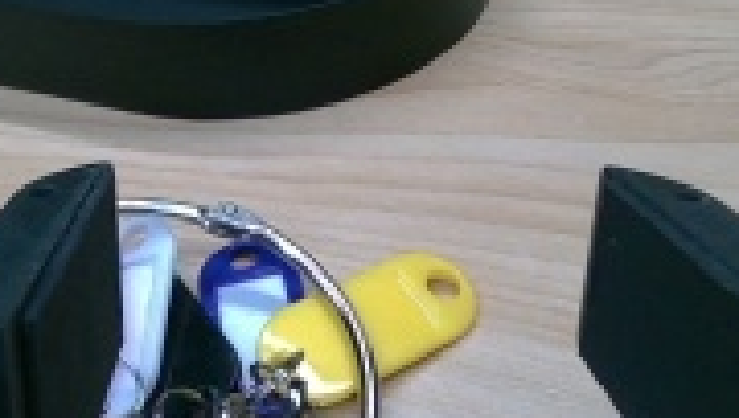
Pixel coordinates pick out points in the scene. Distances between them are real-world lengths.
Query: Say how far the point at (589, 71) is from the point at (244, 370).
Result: That's roughly 13.0 centimeters.
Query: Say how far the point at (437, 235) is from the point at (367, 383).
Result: That's roughly 4.8 centimeters.
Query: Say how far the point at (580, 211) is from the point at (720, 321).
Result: That's roughly 12.4 centimeters.
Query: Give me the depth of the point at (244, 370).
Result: 16.9 centimeters, roughly.
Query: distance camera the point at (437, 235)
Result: The camera is 20.0 centimeters from the point at (437, 235).
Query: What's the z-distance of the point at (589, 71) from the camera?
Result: Somewhere near 24.4 centimeters.
